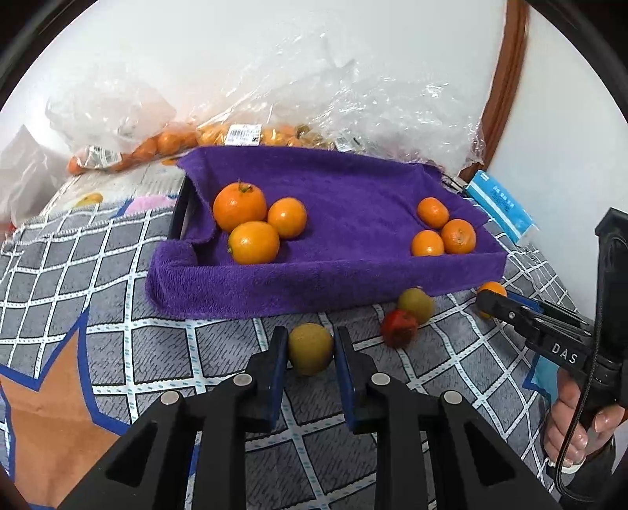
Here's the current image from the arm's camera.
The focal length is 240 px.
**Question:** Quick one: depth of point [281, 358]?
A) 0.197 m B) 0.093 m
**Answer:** B

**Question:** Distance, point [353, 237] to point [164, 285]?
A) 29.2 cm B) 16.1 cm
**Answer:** B

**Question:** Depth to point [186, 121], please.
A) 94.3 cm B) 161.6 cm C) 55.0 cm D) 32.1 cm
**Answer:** D

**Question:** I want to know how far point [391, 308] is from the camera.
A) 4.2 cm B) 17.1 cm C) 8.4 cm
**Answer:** B

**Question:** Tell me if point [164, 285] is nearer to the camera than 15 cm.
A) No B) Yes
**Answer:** B

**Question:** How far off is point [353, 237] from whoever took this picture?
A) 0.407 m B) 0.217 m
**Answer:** B

